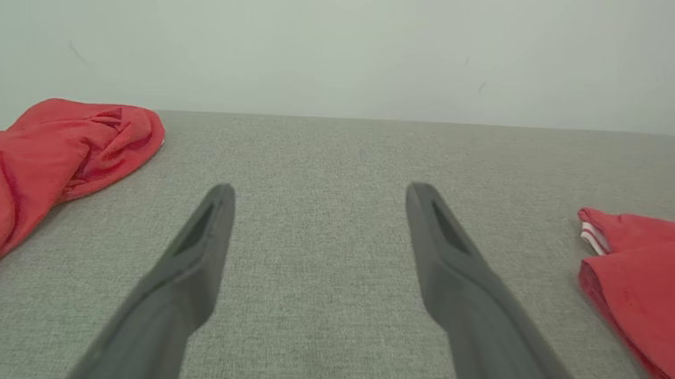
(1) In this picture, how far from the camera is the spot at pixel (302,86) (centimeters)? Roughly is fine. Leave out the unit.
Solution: 62
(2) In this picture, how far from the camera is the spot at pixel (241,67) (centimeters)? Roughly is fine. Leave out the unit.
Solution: 60
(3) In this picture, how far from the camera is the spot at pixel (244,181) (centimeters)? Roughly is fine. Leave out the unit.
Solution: 33
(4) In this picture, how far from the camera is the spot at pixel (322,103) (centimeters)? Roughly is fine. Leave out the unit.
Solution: 63
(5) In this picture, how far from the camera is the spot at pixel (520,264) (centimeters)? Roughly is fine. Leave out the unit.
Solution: 27
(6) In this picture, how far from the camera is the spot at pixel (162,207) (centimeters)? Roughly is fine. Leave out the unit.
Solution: 30
